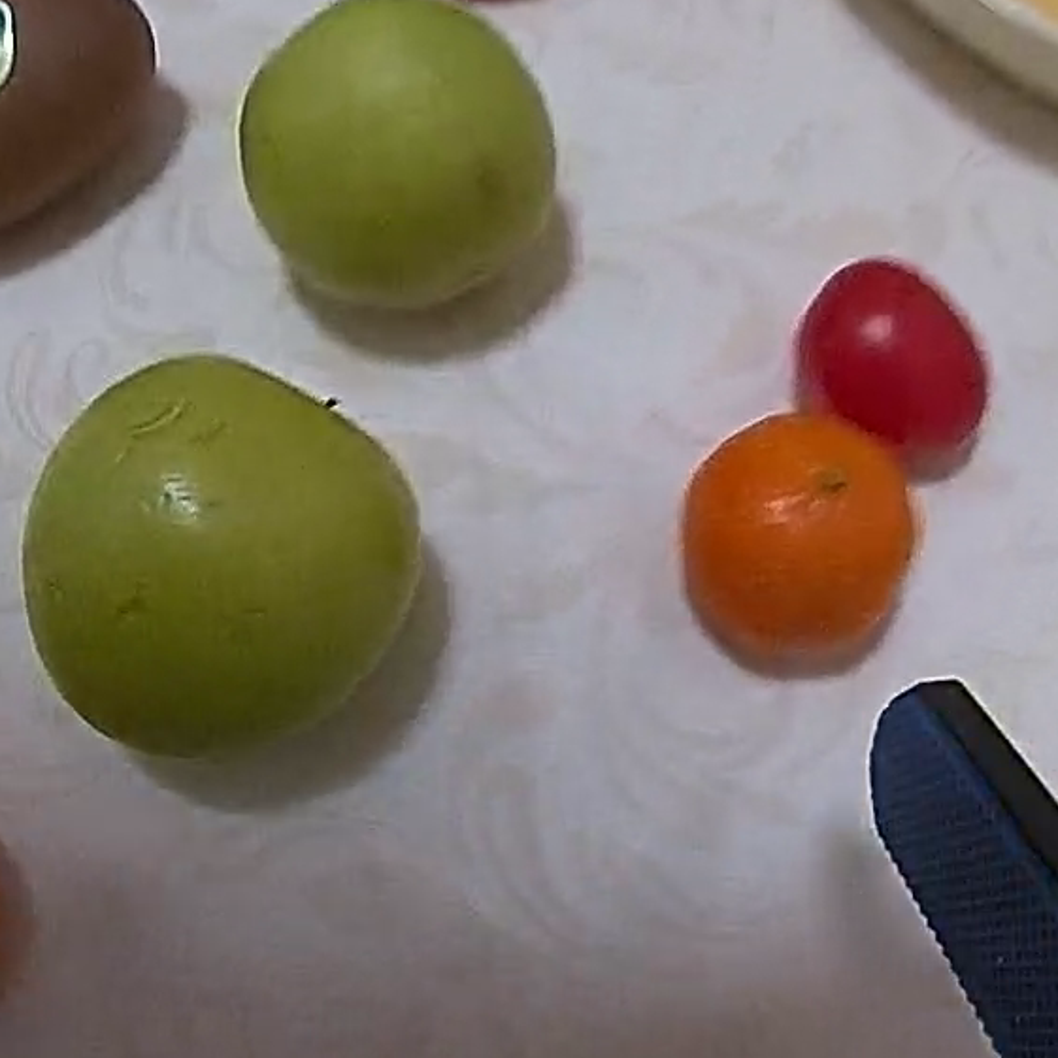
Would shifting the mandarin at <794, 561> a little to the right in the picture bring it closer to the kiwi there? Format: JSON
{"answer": "no"}
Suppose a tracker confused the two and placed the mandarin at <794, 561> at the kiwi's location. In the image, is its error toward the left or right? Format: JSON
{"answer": "left"}
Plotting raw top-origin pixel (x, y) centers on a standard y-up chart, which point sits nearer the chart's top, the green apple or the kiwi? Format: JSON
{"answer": "the green apple"}
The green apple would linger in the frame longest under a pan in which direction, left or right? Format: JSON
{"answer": "left"}
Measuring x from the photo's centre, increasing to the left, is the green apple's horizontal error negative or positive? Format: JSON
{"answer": "positive"}
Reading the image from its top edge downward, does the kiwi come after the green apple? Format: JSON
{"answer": "no"}
